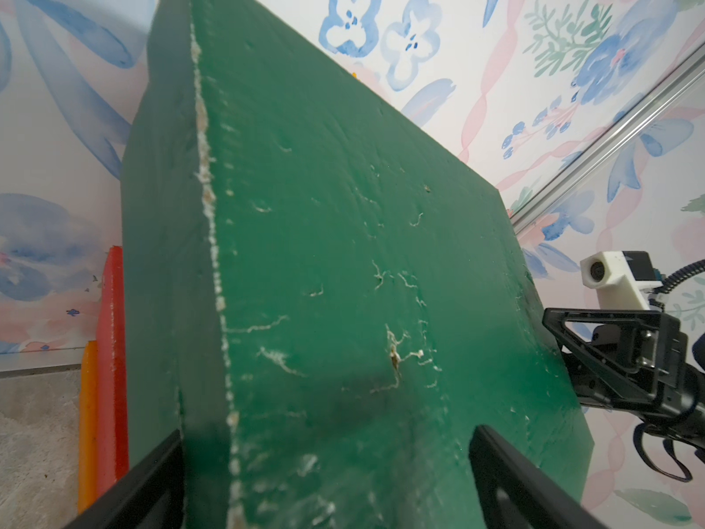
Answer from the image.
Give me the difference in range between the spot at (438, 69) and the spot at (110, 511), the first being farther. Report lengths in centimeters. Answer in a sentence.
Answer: Relative to the spot at (110, 511), the spot at (438, 69) is further back by 27.9cm.
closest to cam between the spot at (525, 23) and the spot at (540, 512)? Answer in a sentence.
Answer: Depth-wise, of the spot at (525, 23) and the spot at (540, 512), the nearer is the spot at (540, 512).
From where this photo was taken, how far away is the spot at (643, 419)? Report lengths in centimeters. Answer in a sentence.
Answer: Along the camera's viewing axis, the spot at (643, 419) is 26.6cm out.
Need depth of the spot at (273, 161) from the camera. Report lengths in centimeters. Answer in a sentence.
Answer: The photo places the spot at (273, 161) at a depth of 9.6cm.
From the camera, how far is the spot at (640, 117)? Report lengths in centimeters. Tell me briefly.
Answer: The depth of the spot at (640, 117) is 56.8cm.
